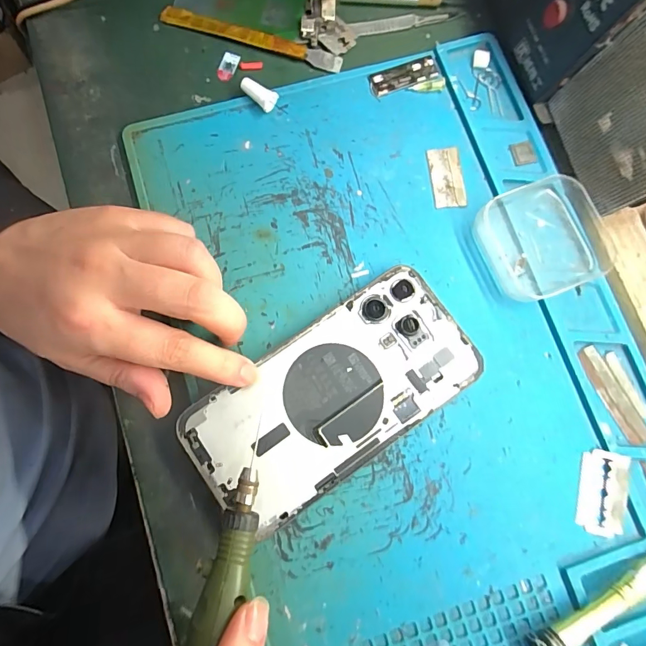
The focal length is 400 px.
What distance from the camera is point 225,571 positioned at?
0.17m

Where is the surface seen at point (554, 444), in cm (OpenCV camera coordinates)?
(12.4, 6.6, 24.3)

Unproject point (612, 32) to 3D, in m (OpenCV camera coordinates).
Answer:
(0.140, -0.144, 0.217)

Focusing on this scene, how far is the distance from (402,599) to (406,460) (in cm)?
6.8

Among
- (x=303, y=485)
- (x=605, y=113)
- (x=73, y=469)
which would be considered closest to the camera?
(x=303, y=485)

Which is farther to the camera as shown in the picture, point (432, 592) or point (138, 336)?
point (432, 592)

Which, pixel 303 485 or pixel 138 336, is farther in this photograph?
pixel 303 485

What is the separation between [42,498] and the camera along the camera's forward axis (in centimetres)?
27.6

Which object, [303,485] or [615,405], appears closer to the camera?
[303,485]

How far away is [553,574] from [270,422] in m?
0.17

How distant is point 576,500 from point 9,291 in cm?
30.8

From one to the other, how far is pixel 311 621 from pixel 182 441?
0.11 metres

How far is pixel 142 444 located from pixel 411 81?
275 mm

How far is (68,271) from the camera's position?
0.17 meters

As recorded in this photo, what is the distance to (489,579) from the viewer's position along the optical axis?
8.92 inches

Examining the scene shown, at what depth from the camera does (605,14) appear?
21.4 centimetres

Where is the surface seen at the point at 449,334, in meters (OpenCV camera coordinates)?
(0.068, 0.006, 0.236)

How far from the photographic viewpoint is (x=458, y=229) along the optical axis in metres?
0.26

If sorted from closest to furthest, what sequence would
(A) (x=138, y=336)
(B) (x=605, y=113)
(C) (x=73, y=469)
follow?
(A) (x=138, y=336) < (B) (x=605, y=113) < (C) (x=73, y=469)

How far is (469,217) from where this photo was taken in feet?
0.84

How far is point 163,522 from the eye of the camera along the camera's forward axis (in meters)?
0.21

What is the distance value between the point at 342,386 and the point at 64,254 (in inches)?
6.00

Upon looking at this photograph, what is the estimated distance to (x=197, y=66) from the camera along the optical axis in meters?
0.25
